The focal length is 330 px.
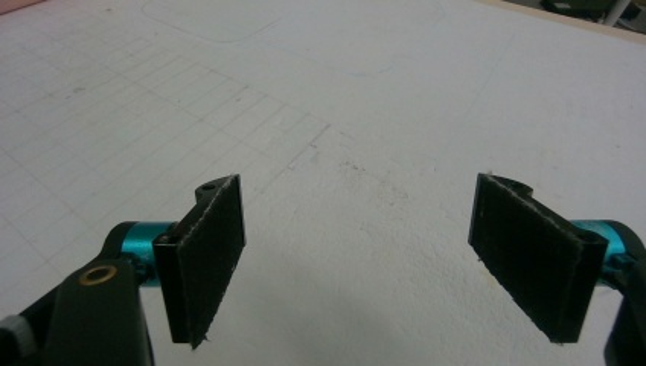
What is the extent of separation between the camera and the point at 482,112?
0.788 ft

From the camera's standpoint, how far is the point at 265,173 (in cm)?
20.3

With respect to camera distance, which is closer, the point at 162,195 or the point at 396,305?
the point at 396,305

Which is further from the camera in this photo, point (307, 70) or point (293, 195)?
point (307, 70)

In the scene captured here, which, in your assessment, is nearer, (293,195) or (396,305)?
(396,305)

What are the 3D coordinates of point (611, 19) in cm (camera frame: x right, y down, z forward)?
(125.5, -71.3, 142.5)

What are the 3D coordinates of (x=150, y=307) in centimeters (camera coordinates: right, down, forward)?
(-7.9, 5.7, 15.1)

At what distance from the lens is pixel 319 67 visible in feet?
0.90

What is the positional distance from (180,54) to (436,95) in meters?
0.22

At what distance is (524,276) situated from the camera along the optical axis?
0.259ft

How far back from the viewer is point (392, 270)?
16.4cm

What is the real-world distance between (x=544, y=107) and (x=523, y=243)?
0.21 metres

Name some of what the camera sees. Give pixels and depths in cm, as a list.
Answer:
- bare white mat (366, 98): 24.9 cm

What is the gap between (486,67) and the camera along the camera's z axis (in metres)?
0.28

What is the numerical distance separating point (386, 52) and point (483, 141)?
0.400ft

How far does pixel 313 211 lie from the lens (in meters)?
0.19

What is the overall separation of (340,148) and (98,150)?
159 mm

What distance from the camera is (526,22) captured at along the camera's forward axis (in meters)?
0.33
